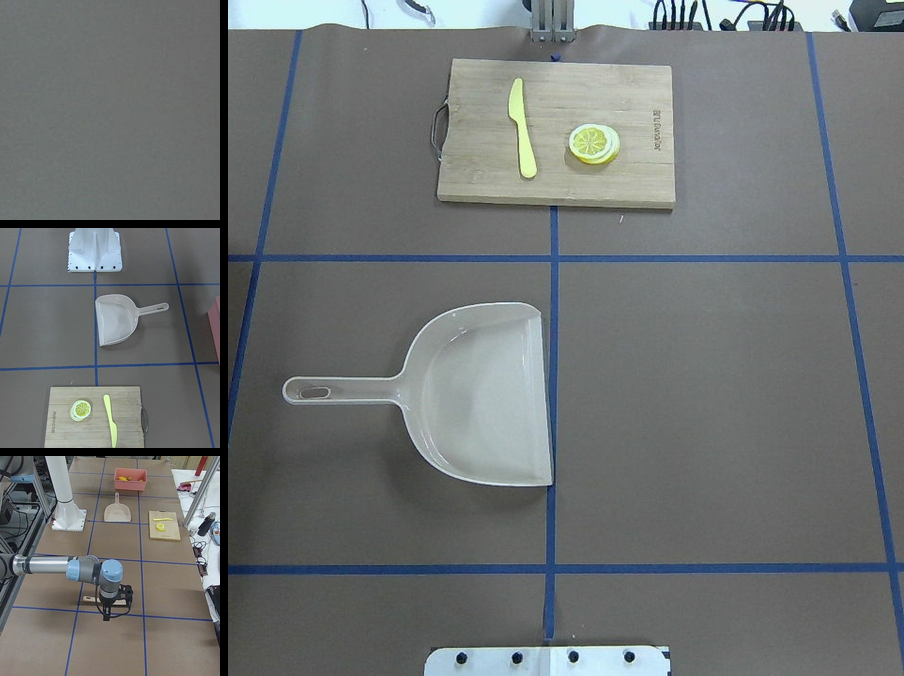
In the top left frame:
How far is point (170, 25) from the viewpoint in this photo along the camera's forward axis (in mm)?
394

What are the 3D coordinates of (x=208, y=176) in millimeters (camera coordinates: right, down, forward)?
(76, 52, 392)

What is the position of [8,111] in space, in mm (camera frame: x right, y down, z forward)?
(-79, 0, 418)

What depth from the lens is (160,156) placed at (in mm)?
399

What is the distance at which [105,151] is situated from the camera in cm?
40.6

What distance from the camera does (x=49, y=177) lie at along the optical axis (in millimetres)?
414

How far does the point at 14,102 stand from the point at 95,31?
84 millimetres

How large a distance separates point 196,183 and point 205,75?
8.3 cm

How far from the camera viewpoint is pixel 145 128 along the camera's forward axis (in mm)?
400

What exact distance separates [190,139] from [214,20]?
0.311ft

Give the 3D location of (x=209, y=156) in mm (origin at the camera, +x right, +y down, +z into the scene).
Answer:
(76, 37, 392)

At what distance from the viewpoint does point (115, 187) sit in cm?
40.6

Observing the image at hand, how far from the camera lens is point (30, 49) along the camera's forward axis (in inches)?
16.29

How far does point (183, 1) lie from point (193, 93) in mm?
73

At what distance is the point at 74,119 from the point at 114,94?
0.119 ft

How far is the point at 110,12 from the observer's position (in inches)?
15.81

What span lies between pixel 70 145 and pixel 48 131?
20mm

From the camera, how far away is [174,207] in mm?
398
